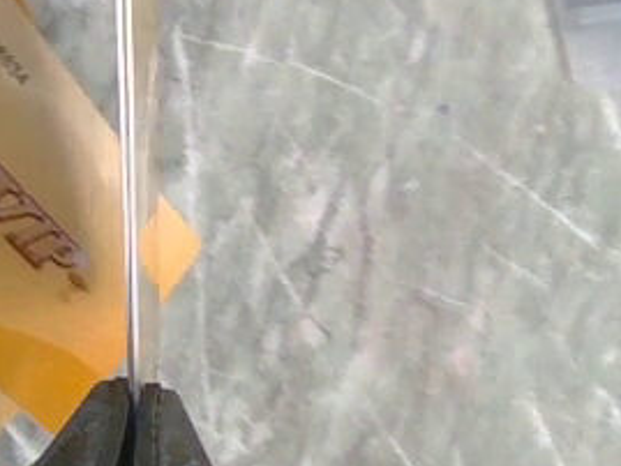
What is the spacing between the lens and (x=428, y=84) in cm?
27.9

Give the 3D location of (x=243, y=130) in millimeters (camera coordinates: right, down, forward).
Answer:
(-16, -23, 232)

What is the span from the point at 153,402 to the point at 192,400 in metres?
0.097

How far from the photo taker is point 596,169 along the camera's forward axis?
347mm

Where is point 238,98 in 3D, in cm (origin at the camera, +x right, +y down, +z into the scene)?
(-1.7, -3.1, 23.0)

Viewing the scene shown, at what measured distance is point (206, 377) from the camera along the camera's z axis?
0.751 feet

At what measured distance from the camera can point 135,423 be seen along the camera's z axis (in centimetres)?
12.2

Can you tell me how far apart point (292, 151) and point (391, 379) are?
2.91 inches

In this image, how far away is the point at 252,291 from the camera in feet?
0.780

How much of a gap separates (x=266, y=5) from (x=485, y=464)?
0.161 m

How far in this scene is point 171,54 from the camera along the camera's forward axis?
21.5 cm

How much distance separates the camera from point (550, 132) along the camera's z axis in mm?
324

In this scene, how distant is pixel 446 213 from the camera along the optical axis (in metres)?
0.290

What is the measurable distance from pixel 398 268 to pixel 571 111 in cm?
9.4

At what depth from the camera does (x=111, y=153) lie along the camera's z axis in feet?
0.665

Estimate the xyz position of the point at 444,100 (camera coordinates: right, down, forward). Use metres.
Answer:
(0.036, -0.036, 0.284)

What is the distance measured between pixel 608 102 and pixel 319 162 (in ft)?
0.455
